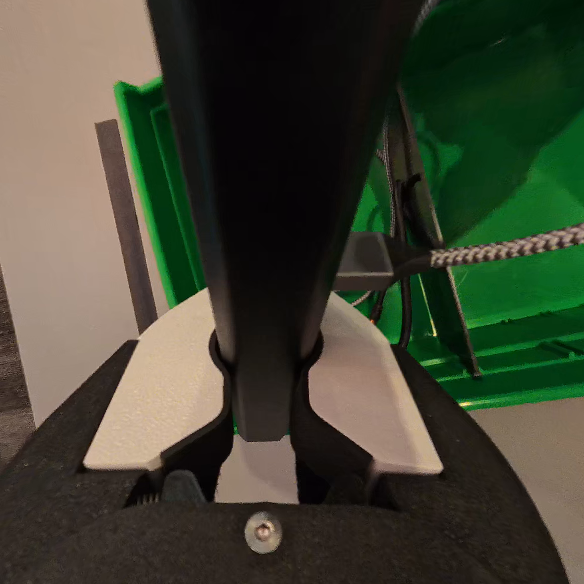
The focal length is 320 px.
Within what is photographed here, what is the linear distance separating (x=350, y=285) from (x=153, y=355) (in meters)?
0.055

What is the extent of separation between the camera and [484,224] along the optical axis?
24.0 cm

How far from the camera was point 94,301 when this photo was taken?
12.03 inches

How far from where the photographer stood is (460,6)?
0.196 metres

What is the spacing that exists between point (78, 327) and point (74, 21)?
0.290m

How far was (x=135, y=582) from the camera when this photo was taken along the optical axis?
1.59 inches

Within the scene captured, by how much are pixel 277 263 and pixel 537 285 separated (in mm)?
248

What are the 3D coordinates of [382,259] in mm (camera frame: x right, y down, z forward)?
(19, -7, 72)

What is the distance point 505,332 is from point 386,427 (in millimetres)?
185

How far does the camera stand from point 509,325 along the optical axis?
0.743ft

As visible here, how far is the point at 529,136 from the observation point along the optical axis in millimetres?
233

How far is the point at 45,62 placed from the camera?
0.306 meters

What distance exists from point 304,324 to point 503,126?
0.814ft

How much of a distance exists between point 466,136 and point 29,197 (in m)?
0.398

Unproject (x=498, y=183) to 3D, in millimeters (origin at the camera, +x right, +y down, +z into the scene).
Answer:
(140, -73, 237)

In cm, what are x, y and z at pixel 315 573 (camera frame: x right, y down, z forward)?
(0.3, 4.0, 4.4)

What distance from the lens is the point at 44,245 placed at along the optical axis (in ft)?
1.033

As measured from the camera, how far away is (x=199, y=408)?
7.1cm
